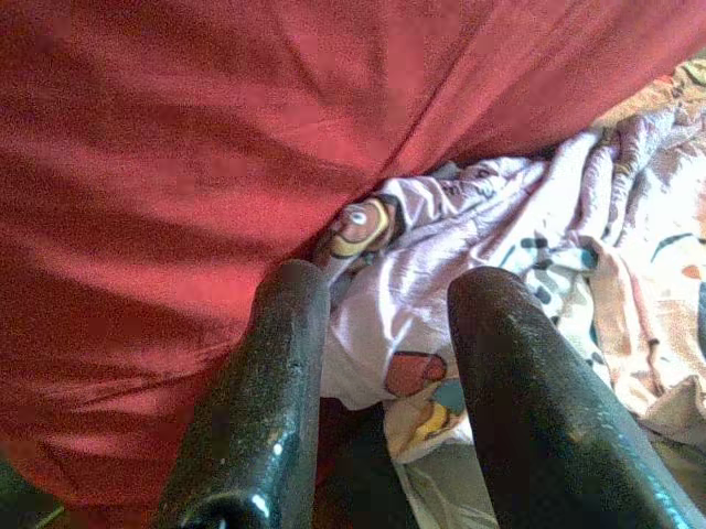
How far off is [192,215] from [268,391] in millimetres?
163

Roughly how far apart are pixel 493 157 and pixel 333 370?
34.2 centimetres

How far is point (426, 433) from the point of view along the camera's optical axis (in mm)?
336

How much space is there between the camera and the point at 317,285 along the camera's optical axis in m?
0.093

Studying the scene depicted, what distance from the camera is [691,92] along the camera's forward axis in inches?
36.63

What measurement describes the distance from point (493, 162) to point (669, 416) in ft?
0.978

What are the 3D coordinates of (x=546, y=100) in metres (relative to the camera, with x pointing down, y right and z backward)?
(-0.165, 0.195, -0.445)

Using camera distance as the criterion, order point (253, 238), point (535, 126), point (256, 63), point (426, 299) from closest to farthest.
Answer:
1. point (256, 63)
2. point (253, 238)
3. point (426, 299)
4. point (535, 126)

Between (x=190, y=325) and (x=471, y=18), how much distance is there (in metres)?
0.243

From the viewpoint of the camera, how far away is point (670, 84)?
0.955 metres

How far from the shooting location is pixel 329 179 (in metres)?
0.267

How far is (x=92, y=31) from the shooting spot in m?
0.118

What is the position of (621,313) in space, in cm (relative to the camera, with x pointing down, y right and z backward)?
(4.6, 25.1, -41.2)

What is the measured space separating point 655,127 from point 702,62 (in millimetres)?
463

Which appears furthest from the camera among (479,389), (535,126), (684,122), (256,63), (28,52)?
(684,122)

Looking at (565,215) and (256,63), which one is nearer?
(256,63)

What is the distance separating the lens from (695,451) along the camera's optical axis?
37.5 centimetres

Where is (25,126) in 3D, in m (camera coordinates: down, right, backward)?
(-0.041, -0.096, -0.131)

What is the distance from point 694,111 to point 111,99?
1001mm

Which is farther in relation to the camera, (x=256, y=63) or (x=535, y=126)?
(x=535, y=126)

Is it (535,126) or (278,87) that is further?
(535,126)

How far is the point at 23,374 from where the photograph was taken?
0.826 ft

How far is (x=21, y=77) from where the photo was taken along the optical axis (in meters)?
0.119
